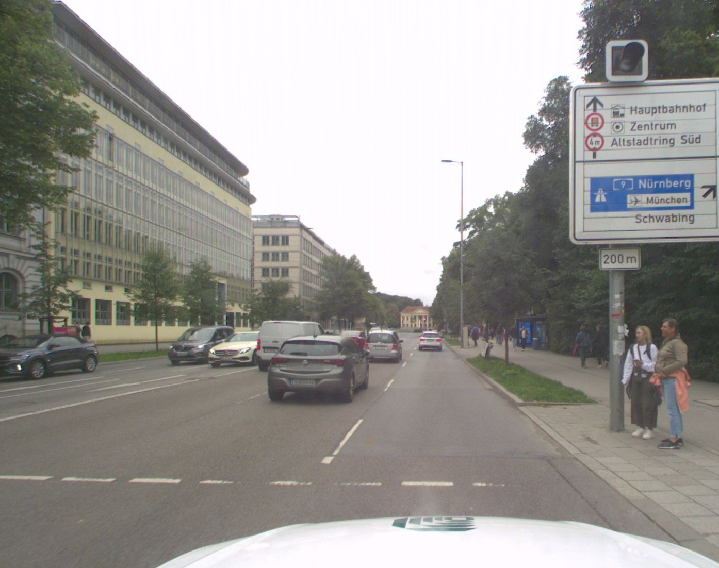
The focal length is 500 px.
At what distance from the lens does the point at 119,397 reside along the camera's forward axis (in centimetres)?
1135

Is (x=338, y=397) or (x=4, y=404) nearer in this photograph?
(x=338, y=397)

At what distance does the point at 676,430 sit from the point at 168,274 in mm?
31234

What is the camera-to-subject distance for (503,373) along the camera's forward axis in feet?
52.9

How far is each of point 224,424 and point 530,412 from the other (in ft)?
17.8

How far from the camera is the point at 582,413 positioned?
866 centimetres

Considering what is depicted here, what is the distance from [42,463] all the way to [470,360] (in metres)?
20.5

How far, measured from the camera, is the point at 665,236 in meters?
7.00

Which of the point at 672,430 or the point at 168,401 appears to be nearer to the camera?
the point at 672,430

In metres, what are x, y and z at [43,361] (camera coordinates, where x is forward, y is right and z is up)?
(18.33, -10.47, -2.66)

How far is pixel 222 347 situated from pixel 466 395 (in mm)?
12543

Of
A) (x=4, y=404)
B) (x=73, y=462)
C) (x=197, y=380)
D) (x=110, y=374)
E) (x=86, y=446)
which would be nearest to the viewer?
(x=73, y=462)

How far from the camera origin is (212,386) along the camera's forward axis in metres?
13.3

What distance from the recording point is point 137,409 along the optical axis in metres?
9.68

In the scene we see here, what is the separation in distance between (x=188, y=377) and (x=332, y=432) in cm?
982

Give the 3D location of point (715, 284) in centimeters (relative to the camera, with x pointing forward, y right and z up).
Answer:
(1262, 983, 0)

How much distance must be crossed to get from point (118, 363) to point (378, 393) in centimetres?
1855

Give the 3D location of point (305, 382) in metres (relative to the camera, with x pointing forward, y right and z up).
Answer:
(9.88, -1.00, -1.93)

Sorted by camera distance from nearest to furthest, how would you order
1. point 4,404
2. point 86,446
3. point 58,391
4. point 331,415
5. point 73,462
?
1. point 73,462
2. point 86,446
3. point 331,415
4. point 4,404
5. point 58,391

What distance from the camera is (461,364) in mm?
22526

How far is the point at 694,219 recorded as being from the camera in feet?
22.7

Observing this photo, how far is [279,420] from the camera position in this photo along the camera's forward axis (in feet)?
27.7

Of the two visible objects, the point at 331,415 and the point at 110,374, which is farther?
the point at 110,374
